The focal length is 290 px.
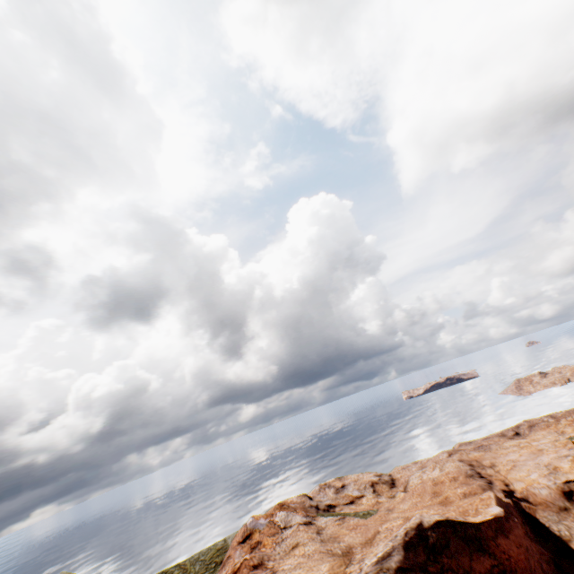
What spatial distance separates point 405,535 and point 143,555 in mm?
94788

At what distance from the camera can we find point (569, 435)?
43781 mm

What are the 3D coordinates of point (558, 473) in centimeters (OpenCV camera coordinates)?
(2803, 1923, 2966)

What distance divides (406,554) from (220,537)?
253 ft

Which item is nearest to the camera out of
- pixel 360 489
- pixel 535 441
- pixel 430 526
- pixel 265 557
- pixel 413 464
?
pixel 430 526

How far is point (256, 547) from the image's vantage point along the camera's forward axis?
21094 mm

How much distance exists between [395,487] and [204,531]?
67534 mm

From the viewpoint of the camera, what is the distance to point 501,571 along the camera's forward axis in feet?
48.9

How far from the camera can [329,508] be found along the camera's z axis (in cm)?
3091

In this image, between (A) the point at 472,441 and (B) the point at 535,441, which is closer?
(B) the point at 535,441

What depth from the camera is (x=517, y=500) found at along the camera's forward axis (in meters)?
26.1

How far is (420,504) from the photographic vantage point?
28391 millimetres

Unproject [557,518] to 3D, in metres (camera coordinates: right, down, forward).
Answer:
(22.45, 19.25, 23.83)

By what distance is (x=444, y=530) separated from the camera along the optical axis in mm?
15172

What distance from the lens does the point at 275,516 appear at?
2394 centimetres

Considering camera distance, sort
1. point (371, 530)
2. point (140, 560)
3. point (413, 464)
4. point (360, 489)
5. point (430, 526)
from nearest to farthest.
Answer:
point (430, 526) < point (371, 530) < point (360, 489) < point (413, 464) < point (140, 560)

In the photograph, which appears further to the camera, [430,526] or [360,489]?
[360,489]

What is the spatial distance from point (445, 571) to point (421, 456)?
75617 millimetres

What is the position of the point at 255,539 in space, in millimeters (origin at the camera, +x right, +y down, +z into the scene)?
(-2489, 19738, 22438)

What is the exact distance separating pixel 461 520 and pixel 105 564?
352ft

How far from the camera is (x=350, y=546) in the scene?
1908cm

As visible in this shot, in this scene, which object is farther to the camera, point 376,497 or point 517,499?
point 376,497

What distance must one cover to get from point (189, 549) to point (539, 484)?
3052 inches
